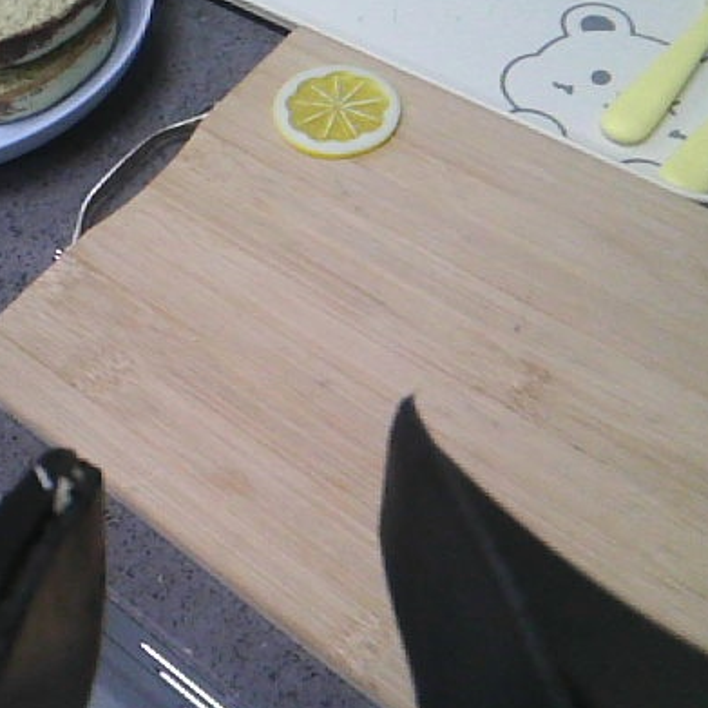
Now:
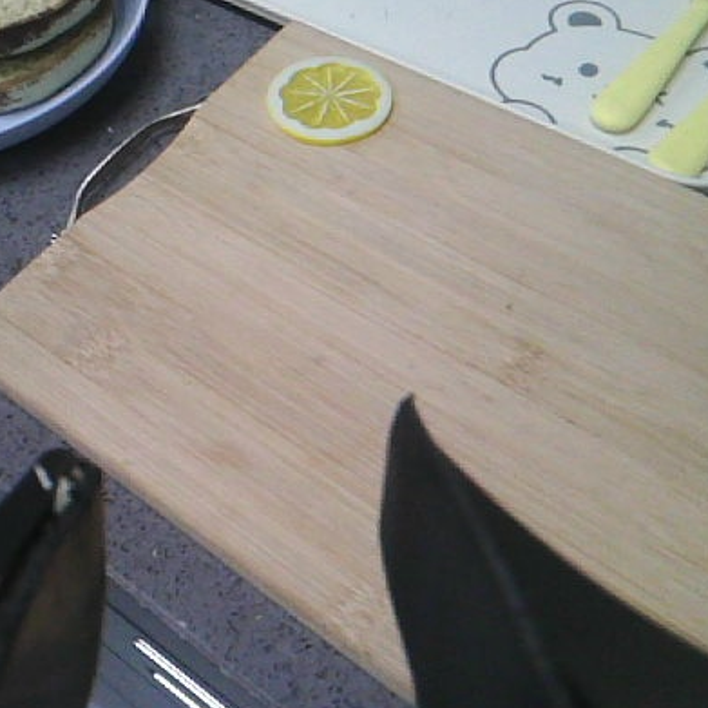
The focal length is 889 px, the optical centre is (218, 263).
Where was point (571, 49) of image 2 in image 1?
[583, 56]
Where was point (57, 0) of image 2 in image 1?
[60, 9]
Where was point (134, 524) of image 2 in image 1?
[140, 548]
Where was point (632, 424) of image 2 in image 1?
[640, 451]
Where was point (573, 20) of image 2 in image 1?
[585, 25]
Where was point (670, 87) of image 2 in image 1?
[684, 96]
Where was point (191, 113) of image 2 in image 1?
[196, 123]
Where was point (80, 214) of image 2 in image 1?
[84, 230]
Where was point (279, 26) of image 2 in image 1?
[286, 31]
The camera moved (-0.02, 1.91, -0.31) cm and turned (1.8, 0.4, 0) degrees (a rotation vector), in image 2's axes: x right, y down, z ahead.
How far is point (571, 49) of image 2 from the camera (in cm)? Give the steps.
Match in image 1: (583, 56)
Lens distortion: small
Without the rotation = (583, 56) rotated by (-1.8, -0.4, 0) degrees = (573, 86)
Parallax in y = 86 - 49 = 37 px
Pixels from centre = 86 - 263 = -177 px
Depth = (focal length · move down - pixels from centre · move ahead) / parallax = (889 · 1.91 - (-177) · (-0.31)) / 37 = (1697.99 - 54.87) / 37 = 1643.12 / 37 = 44.4 cm
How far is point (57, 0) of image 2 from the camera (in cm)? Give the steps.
Match in image 1: (60, 9)
Lens distortion: small
Without the rotation = (60, 9) rotated by (-1.8, -0.4, 0) degrees = (55, 39)
Parallax in y = 39 - 0 = 39 px
Pixels from centre = 39 - 263 = -224 px
Depth = (focal length · move down - pixels from centre · move ahead) / parallax = (889 · 1.91 - (-224) · (-0.31)) / 39 = (1697.99 - 69.44) / 39 = 1628.55 / 39 = 41.8 cm
